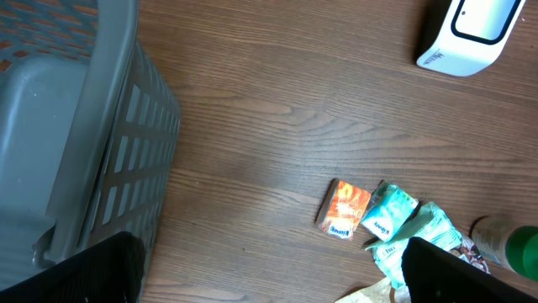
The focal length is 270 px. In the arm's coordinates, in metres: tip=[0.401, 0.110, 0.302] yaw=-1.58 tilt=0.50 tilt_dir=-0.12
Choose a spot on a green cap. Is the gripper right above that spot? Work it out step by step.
Green cap: pixel (522, 245)
Going straight down, the gripper lands at: (256, 184)
Gap right in the picture ≈ 0.329 m
Gap up in the picture ≈ -0.069 m
Picture right, in the arm's axes = (cos(yaw), sin(yaw)) = (cos(-1.58), sin(-1.58)) = (-0.009, -1.000)
Picture up, in the arm's axes = (-sin(yaw), cos(yaw)) = (1.000, -0.009)
Move = gap right · picture right + gap up · picture up = 0.329 · (-0.009, -1.000) + (-0.069) · (1.000, -0.009) = (-0.072, -0.328) m
New position = tip + move = (0.401, 0.110) + (-0.072, -0.328) = (0.329, -0.218) m
Distance to move = √((-0.072)² + (-0.328)²) = 0.336 m
Lined up (within 0.02 m)? 0.336 ≥ 0.02, so no
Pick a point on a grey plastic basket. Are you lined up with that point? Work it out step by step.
Grey plastic basket: pixel (90, 108)
Going straight down, the gripper lands at: (256, 184)
Gap right in the picture ≈ -0.074 m
Gap up in the picture ≈ 0.052 m
Picture right, in the arm's axes = (cos(yaw), sin(yaw)) = (cos(-1.58), sin(-1.58)) = (-0.009, -1.000)
Picture up, in the arm's axes = (-sin(yaw), cos(yaw)) = (1.000, -0.009)
Move = gap right · picture right + gap up · picture up = -0.074 · (-0.009, -1.000) + 0.052 · (1.000, -0.009) = (0.053, 0.074) m
New position = tip + move = (0.401, 0.110) + (0.053, 0.074) = (0.454, 0.184) m
Distance to move = √(0.053² + 0.074²) = 0.091 m
Lined up (within 0.02 m)? 0.091 ≥ 0.02, so no
